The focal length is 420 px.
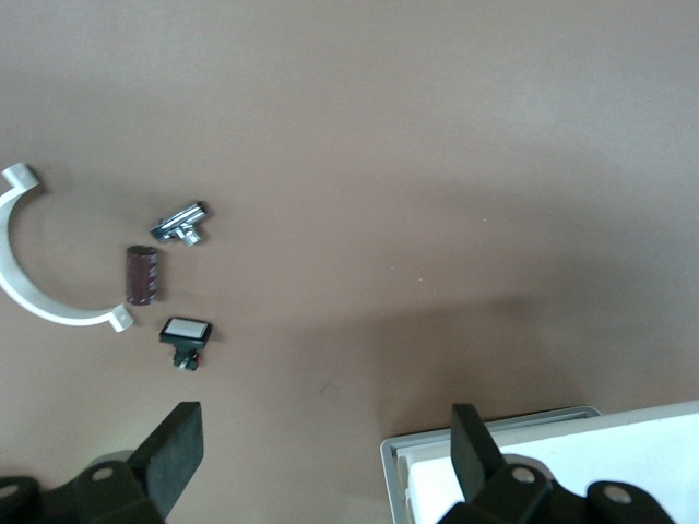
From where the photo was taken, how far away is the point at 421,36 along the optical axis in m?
0.394

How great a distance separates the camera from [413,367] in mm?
523

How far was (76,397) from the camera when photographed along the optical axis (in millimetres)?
531

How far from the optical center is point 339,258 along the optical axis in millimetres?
471

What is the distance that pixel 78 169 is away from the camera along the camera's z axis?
431 mm

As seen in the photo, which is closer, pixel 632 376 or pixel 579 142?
pixel 579 142

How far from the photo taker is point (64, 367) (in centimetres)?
51.5

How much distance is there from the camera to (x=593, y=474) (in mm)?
385

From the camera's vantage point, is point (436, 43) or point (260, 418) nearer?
point (436, 43)

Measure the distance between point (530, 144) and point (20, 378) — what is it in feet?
2.147

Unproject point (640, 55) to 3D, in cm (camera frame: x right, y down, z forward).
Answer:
(27.6, -20.3, 40.4)

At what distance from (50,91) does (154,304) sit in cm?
23.6

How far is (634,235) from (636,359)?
168 mm

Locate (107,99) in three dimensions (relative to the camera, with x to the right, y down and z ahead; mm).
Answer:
(-239, -162, 408)

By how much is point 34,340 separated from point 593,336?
0.674 meters

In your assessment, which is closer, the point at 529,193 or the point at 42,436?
the point at 529,193

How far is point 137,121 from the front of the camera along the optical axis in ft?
1.364

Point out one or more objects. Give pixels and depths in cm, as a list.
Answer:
- brown cylinder (144, 273): 44.7 cm
- white curved clip (31, 298): 46.4 cm
